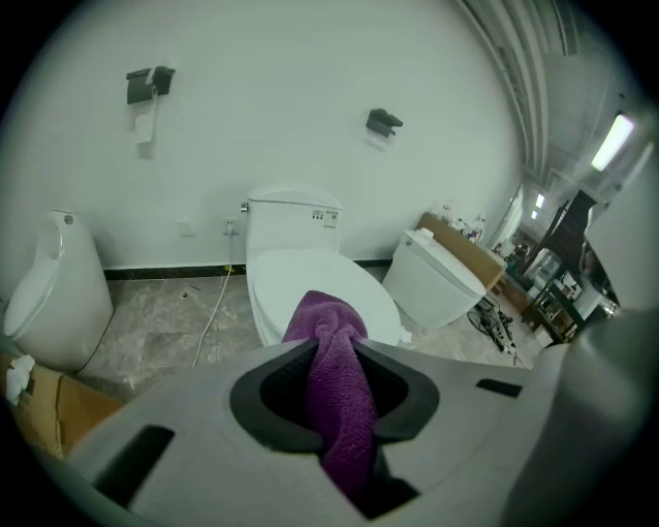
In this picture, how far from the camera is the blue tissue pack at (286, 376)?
can't see any blue tissue pack
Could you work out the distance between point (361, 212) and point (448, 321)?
roughly 1000 mm
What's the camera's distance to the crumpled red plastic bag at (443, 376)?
can't see any crumpled red plastic bag
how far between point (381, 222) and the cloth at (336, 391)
roughly 1242 mm
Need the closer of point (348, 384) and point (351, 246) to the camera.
point (348, 384)
